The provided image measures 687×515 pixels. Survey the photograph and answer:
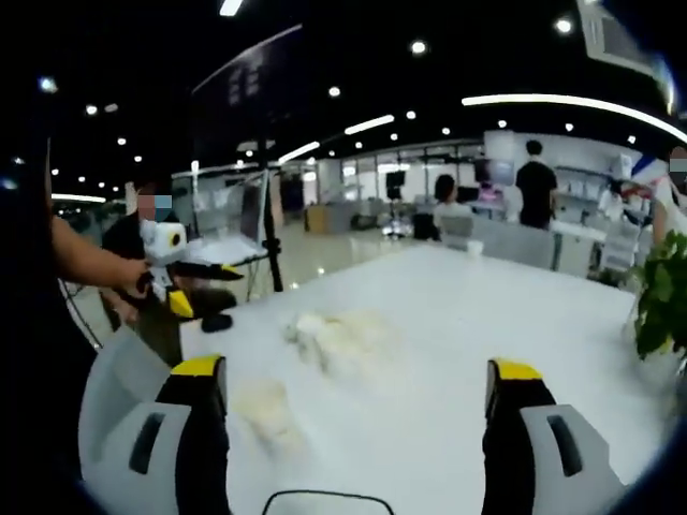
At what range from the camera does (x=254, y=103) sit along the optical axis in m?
0.522

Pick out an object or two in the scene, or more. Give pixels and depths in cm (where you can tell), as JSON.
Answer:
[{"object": "cups", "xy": [339, 338], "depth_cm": 37.2}, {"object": "plant", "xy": [660, 294]}]

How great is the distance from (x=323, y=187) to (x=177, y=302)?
6273mm

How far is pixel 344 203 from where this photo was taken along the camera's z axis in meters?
6.028

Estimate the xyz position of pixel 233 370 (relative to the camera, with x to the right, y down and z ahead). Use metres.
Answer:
(-0.241, 0.220, 0.375)

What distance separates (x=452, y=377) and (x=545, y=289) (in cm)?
59.0

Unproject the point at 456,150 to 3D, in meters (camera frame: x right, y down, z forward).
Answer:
(2.762, -2.970, 5.146)

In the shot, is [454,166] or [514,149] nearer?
[514,149]

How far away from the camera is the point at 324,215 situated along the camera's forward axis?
18.484ft

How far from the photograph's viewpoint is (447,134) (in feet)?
15.840

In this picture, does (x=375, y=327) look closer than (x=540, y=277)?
Yes

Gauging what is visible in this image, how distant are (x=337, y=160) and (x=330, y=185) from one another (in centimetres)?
75.1

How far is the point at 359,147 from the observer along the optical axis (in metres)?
5.879

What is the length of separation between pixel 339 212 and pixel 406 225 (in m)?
1.750

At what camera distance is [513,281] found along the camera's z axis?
0.697m

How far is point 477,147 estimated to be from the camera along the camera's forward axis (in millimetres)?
4657

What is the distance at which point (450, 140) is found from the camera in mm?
5004

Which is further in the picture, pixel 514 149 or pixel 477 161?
pixel 514 149
